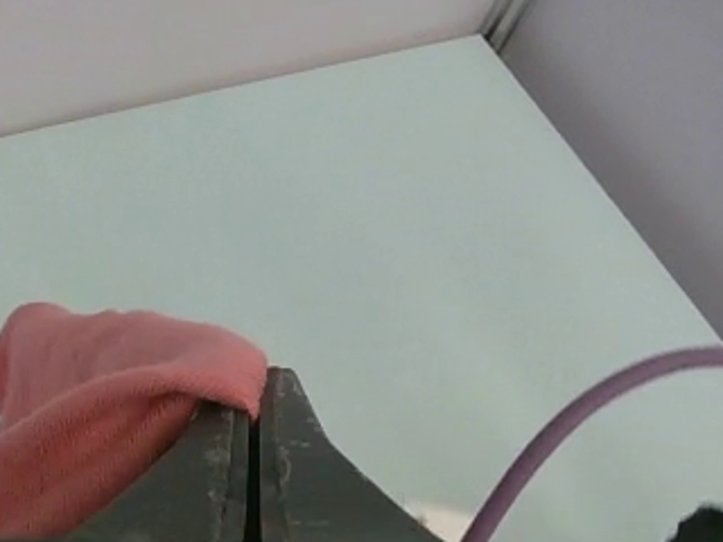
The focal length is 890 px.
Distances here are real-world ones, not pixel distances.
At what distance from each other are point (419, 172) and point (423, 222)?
0.201 ft

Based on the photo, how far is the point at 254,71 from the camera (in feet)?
2.845

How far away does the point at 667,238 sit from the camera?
964 millimetres

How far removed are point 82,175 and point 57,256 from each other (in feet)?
0.289

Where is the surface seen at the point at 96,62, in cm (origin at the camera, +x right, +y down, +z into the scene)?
(-22.4, -17.8, 73.2)

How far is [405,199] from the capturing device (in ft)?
2.807

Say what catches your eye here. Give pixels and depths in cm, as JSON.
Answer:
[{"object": "cloth", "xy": [96, 405], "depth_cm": 11.9}]

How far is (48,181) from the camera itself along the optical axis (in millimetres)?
729

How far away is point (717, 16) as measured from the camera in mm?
851

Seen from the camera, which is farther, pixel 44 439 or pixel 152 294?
pixel 152 294

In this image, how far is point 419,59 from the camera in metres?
0.974

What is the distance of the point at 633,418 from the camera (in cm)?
80.4

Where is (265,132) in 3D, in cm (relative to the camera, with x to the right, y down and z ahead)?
(-9.3, -13.5, 84.5)

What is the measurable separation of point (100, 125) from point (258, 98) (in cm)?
16.2

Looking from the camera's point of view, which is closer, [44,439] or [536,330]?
[44,439]

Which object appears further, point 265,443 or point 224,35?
point 224,35

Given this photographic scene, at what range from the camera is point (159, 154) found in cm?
78.6

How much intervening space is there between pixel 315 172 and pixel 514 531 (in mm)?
362
